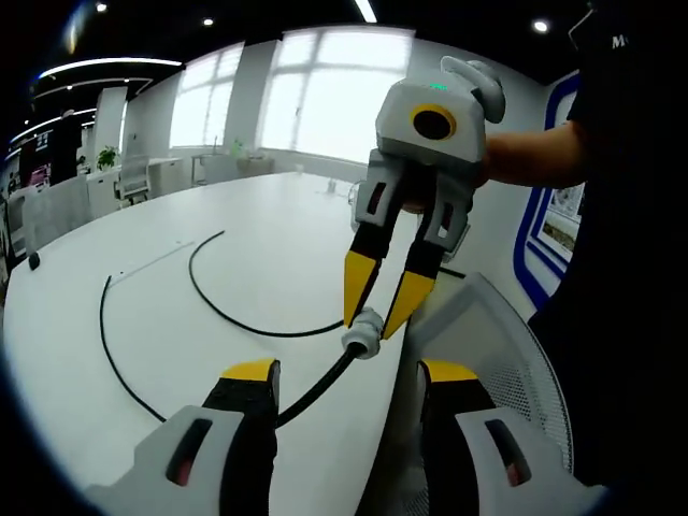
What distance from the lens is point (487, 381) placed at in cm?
21.0

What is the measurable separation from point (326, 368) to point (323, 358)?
0.062 ft

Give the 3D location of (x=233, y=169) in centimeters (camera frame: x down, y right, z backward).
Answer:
(-73.8, -91.4, -155.6)

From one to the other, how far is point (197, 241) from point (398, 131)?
24.08 inches

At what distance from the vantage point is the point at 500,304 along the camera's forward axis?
248mm

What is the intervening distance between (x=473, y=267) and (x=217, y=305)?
255.5 centimetres

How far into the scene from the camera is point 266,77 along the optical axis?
215.5cm

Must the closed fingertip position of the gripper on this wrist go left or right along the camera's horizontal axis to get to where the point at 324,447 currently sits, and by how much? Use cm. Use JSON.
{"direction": "left", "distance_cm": 3.0}

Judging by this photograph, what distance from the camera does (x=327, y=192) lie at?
1.421m

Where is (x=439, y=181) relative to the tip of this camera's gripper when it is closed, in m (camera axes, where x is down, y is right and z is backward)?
(-0.119, 0.065, -0.038)

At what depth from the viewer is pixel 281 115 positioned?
236.2 cm

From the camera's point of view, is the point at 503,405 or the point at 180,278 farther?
the point at 180,278

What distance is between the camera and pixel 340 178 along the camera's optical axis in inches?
94.96

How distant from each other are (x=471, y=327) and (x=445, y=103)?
0.946ft

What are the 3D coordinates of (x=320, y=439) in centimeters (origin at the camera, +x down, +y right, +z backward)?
(20.4, -3.1, -20.1)

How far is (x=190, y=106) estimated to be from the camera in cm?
264.6

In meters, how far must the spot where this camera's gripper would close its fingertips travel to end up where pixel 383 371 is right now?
0.228

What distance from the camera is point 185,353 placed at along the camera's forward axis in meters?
0.248

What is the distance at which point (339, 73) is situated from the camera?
1.947 meters

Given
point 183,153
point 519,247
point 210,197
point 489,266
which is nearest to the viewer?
point 210,197

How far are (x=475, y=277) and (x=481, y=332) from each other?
85 mm

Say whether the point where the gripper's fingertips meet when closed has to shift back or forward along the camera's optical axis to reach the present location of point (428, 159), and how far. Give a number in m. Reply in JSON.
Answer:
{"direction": "forward", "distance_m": 0.032}

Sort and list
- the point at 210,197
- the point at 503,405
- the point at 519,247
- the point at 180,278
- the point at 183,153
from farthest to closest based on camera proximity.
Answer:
1. the point at 183,153
2. the point at 519,247
3. the point at 210,197
4. the point at 180,278
5. the point at 503,405

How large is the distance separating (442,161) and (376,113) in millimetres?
2433

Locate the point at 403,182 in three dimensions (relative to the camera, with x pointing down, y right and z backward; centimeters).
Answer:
(-6.0, 4.2, -16.0)

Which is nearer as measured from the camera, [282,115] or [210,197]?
[210,197]

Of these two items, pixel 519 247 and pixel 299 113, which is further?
pixel 299 113
